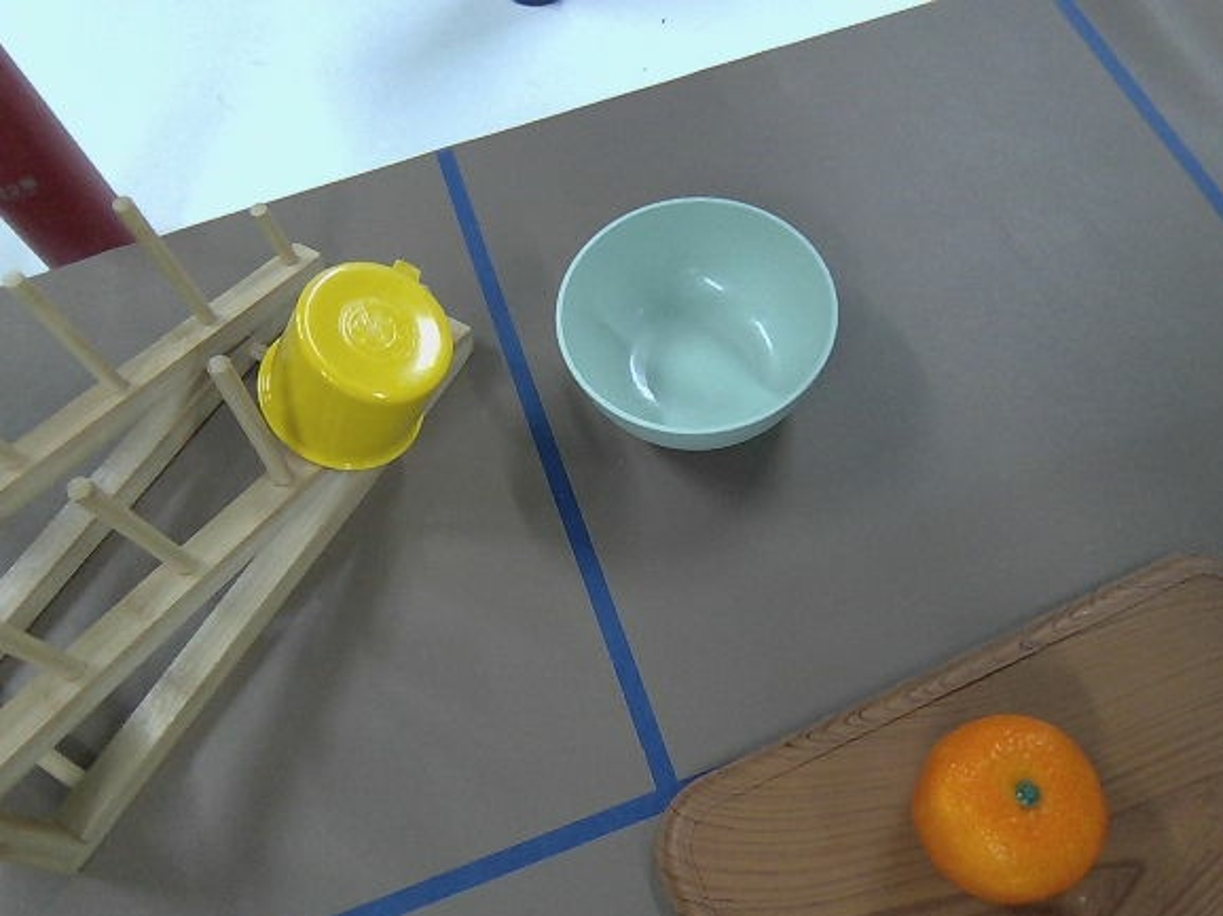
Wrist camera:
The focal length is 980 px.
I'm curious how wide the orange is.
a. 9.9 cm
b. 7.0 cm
b. 7.0 cm
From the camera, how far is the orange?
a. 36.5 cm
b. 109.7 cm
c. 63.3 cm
a. 36.5 cm
